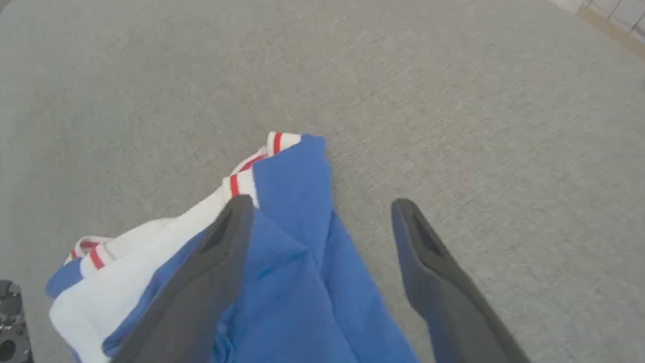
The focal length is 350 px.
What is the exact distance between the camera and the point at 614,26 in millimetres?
705

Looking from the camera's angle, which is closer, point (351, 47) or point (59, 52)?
point (351, 47)

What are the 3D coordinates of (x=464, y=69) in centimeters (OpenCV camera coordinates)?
(10.8, -8.5, 27.0)

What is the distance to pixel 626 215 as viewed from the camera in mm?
208

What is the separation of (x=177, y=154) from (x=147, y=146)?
31 mm

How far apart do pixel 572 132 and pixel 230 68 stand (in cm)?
25.6

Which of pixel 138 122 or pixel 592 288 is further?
pixel 138 122

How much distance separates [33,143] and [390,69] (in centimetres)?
31.3

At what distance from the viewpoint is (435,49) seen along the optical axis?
283mm

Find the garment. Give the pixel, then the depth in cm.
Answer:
(295, 290), 17.4 cm

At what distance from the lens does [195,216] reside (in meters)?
0.217

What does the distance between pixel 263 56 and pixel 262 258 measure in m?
0.184

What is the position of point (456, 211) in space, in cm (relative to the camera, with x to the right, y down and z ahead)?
(7.9, 1.8, 21.4)

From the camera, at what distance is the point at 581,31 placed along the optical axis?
0.294 m

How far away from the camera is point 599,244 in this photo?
200 mm

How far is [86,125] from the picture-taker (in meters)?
0.293

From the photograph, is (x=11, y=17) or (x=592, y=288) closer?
(x=592, y=288)

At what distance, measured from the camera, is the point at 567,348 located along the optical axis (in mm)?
175
